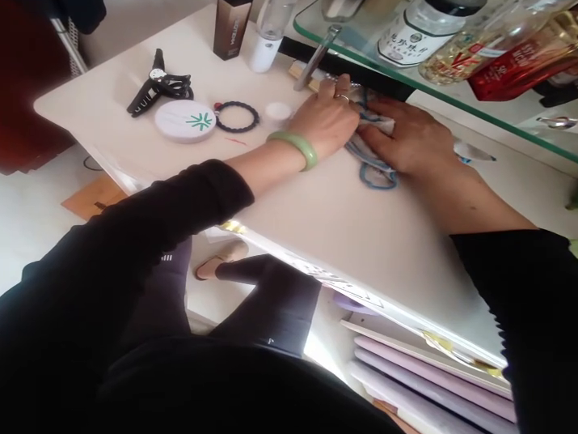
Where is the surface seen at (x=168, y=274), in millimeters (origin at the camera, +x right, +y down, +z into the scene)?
(-234, 150, 459)

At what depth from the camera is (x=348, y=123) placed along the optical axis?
30.8cm

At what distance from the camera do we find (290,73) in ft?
1.197

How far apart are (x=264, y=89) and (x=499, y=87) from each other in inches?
9.89

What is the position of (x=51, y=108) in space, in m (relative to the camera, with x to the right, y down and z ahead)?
(-0.286, -0.175, 0.231)

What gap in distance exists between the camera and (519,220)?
33.0 centimetres

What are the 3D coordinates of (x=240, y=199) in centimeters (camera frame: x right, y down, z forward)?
(-4.9, -2.3, 24.8)

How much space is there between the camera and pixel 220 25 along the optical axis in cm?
29.6

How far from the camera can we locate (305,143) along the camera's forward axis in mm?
262

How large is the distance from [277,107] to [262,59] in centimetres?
10.6

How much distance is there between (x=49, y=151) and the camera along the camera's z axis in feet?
2.280

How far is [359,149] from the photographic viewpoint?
0.366m

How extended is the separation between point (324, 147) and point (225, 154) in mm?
118

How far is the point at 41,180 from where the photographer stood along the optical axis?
2.439 ft

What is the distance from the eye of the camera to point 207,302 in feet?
2.763
